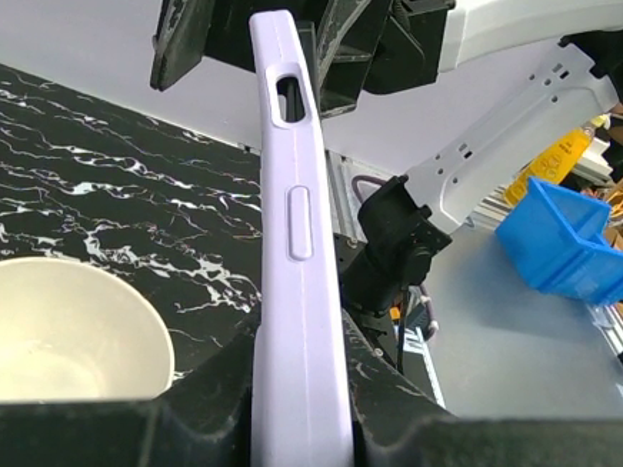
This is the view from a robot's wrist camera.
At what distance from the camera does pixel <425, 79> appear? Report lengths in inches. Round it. It's 15 in away.
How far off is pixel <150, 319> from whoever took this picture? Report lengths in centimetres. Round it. Pixel <150, 319> sits about 40 cm away.
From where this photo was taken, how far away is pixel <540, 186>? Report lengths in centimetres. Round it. 87 cm.
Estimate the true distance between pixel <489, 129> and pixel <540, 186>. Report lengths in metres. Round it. ~0.42 m
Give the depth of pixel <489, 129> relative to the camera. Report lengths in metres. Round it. Pixel <489, 129> sits about 0.51 m away.
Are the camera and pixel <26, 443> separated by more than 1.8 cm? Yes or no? Yes.
